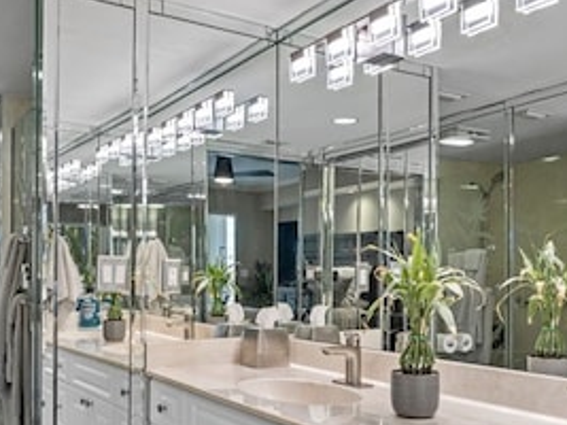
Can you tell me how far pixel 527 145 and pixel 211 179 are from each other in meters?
1.50

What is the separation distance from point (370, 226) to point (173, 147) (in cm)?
101

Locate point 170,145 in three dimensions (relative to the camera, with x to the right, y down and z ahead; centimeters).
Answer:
(-52, -30, 304)

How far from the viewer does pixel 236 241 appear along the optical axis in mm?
3046

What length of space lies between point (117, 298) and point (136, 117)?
0.80 m

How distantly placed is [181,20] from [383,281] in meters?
1.45

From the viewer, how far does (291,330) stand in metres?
2.97

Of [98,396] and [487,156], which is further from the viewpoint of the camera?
[98,396]

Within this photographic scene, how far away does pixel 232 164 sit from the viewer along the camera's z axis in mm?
3105

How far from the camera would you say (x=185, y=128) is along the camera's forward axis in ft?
10.3

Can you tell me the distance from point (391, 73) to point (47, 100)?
138cm

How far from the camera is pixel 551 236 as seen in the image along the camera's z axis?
78.3 inches

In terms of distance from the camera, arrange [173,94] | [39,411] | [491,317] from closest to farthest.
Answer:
[491,317] → [39,411] → [173,94]

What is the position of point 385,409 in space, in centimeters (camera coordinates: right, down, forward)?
(33, 63, 202)

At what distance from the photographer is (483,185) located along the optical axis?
2216 millimetres

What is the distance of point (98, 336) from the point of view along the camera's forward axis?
2773 mm

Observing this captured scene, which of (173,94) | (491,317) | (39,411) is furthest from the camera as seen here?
(173,94)

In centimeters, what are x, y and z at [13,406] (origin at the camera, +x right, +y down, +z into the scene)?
(-134, 98, 319)

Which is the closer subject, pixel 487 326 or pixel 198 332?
pixel 487 326

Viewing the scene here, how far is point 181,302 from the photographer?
3.02 m

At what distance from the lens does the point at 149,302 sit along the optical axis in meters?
2.86

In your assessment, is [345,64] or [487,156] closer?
[487,156]

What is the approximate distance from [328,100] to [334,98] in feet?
0.13
